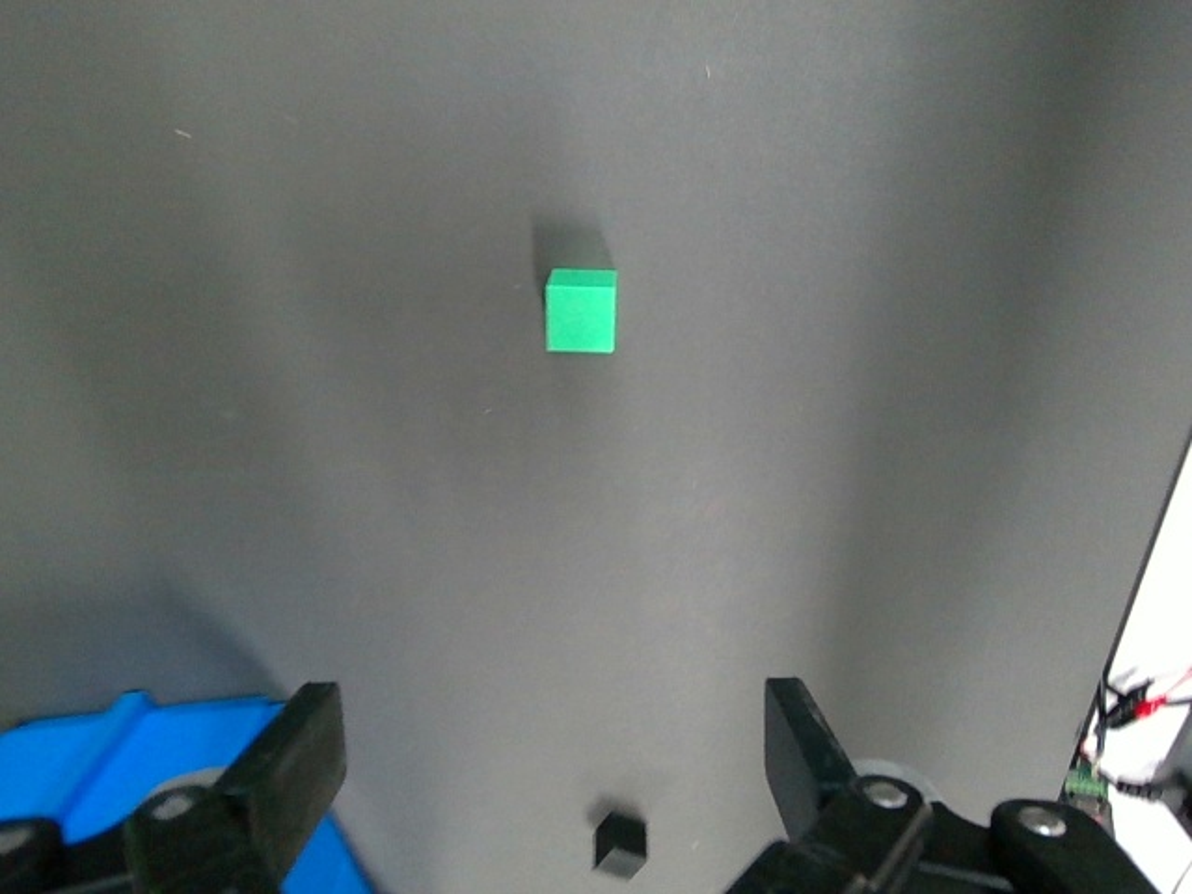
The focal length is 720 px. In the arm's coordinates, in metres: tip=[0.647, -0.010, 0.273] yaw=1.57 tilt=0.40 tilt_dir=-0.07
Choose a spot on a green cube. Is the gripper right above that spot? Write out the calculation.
Green cube: pixel (580, 310)
Where the gripper would land: (594, 336)
Error right in the picture: about -0.006 m
Error up in the picture: about 0.025 m
Picture right, in the arm's axes = (cos(yaw), sin(yaw)) = (cos(1.57), sin(1.57)) = (0.001, 1.000)
Picture up, in the arm's axes = (-sin(yaw), cos(yaw)) = (-1.000, 0.001)
Move = error right * picture right + error up * picture up = -0.006 * (0.001, 1.000) + 0.025 * (-1.000, 0.001) = (-0.025, -0.006) m
New position = tip + move = (0.647, -0.010) + (-0.025, -0.006) = (0.622, -0.016) m
Length of the move = sqrt((-0.025)^2 + (-0.006)^2) = 0.026 m
Lined up (within 0.02 m)? 0.026 >= 0.02, so no
